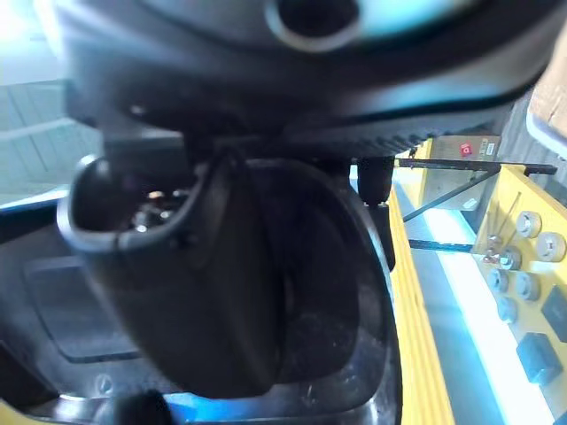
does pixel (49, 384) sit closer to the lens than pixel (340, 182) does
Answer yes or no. No.
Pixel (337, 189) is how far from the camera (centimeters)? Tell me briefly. Pixel (337, 189) sits 7.8 cm from the camera.
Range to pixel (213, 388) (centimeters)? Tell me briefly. The distance from the camera to pixel (213, 388) is 7.5 cm.
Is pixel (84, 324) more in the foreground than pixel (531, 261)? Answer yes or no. Yes.
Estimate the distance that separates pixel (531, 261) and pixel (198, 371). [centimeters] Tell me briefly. The straight-line distance between pixel (531, 261) and pixel (198, 371) is 104.5 cm.
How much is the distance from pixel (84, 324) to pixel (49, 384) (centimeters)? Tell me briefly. The Euclidean distance from pixel (84, 324) to pixel (49, 384) measures 5.1 cm.
